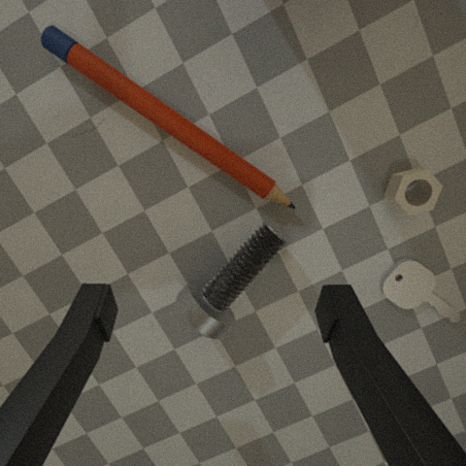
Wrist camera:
Would the tool's pointing direction hit within 0.4 in of the bolt seen at x=228, y=284?
=> no
gripper axis vs the pen seen at x=161, y=115: inside 1 in?
=> no
Report fingertip-to-key seen at x=414, y=288 range.
=> around 4.5 in
How much more forward travel do the fingers need to be level with the bolt seen at x=228, y=284?
=> around 0.9 in
What's the approach-axis offset to the nut seen at x=423, y=195 from the fingertips?
=> around 2.2 in
Are my finger tips less than 4 in off from point x=45, y=336?
=> no
Would lining up on point x=50, y=143 mean heading right?
=> no
How far apart sideways are the gripper tips and the nut seen at x=423, y=195, and in what direction?
=> 3.9 in right
